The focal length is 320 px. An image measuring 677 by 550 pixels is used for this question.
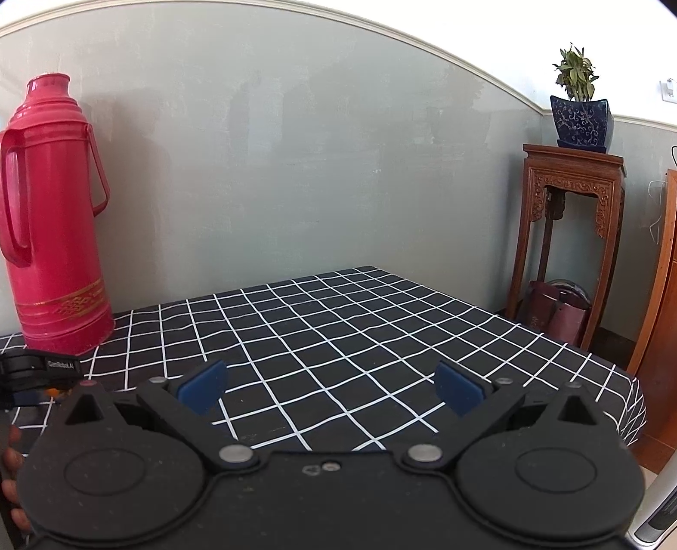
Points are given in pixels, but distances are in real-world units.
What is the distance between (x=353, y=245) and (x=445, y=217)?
0.286 metres

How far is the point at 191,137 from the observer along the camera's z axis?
16.82 inches

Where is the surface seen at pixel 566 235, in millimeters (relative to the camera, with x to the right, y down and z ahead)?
(837, -154, 955)

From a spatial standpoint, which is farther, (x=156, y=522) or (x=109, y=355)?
(x=109, y=355)

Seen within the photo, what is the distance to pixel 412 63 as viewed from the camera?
0.606 meters

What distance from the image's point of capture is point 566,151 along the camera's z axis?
0.631m

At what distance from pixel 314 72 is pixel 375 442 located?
22.70 inches

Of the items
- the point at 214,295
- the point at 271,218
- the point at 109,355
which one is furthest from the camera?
the point at 271,218

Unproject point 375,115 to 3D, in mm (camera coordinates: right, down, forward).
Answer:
(77, -322, 590)

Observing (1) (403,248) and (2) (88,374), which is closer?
(2) (88,374)

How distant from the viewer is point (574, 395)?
2.68 inches

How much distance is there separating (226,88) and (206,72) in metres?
0.044

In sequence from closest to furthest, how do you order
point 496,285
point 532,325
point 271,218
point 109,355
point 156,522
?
1. point 156,522
2. point 109,355
3. point 271,218
4. point 532,325
5. point 496,285

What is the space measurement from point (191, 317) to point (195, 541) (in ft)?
1.343

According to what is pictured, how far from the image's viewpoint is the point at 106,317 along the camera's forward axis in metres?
0.336

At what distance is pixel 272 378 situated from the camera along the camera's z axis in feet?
0.931

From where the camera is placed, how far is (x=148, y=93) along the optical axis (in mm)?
369

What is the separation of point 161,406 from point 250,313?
1.196 ft

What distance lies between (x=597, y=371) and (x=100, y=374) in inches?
21.28

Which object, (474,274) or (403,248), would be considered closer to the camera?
(403,248)

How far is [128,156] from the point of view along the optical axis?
1.248 ft

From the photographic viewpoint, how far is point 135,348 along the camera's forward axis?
1.028ft

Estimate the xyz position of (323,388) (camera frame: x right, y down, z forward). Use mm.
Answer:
(-13, 100, 272)
